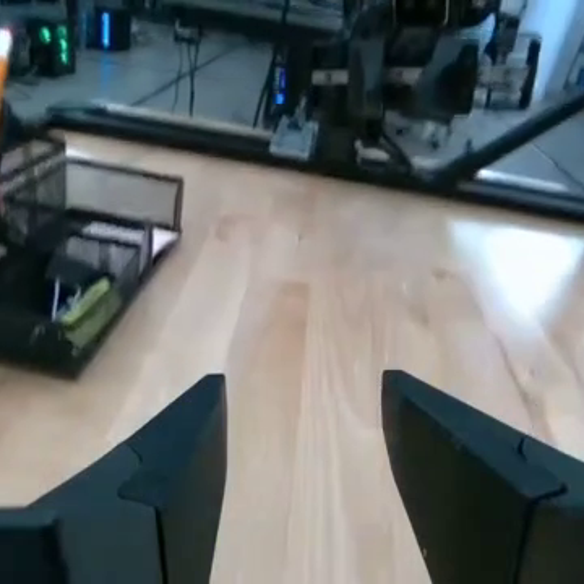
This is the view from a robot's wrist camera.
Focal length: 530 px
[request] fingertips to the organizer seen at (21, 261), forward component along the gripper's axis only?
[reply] approximately 20.7 centimeters
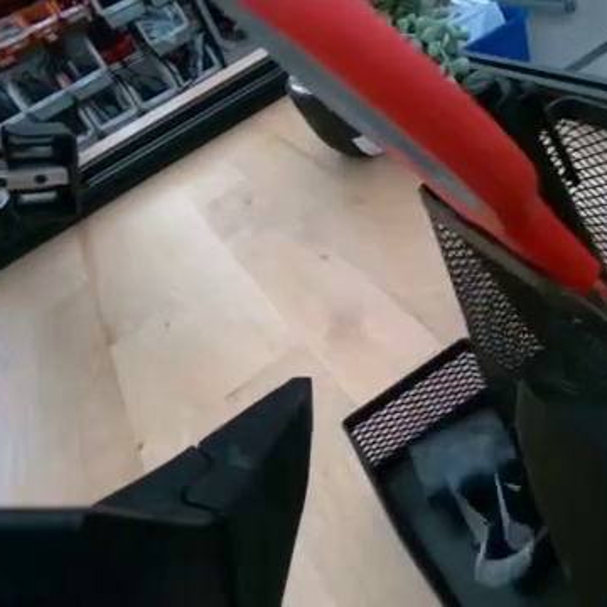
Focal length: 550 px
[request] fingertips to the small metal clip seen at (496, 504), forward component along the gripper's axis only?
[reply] approximately 4.2 centimeters
